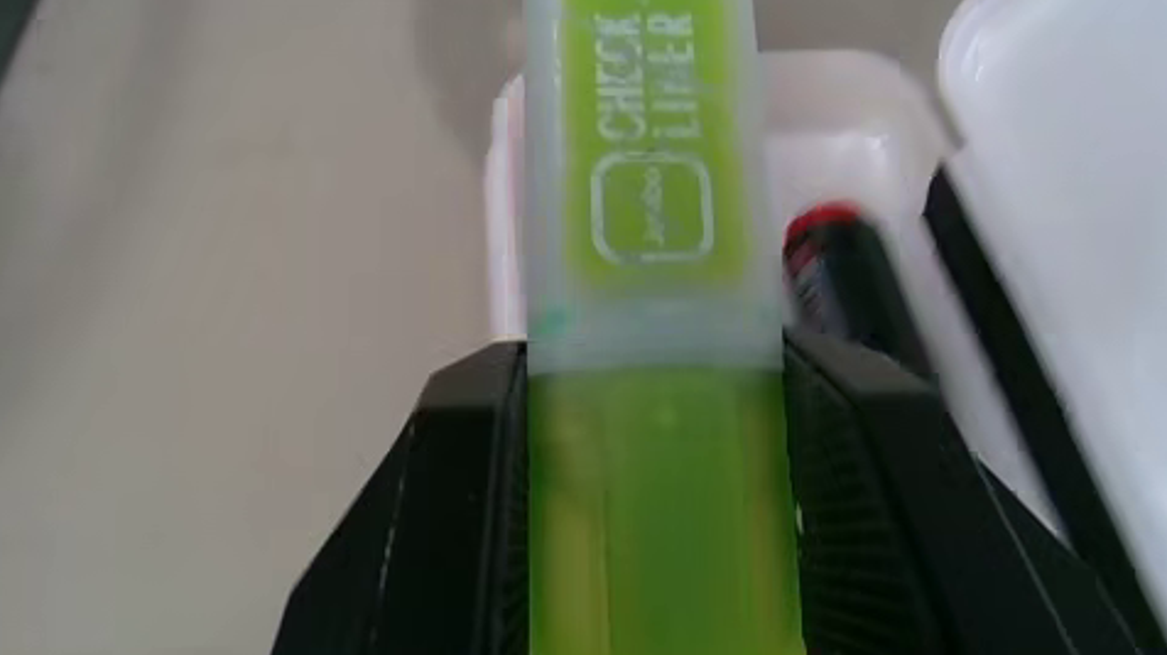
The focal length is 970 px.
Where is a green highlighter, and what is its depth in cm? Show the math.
Pixel: (665, 563)
Edges: (525, 242), (770, 239)
Apparent span = sqrt((770 - 525)^2 + (242 - 239)^2) = 245 px
Physical span: about 2.4 cm
Depth = focal length * physical span / apparent span = 970 * 2.4 / 245 = 9.5 cm
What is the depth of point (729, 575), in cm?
8.8
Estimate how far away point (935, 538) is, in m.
0.064
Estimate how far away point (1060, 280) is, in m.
0.162
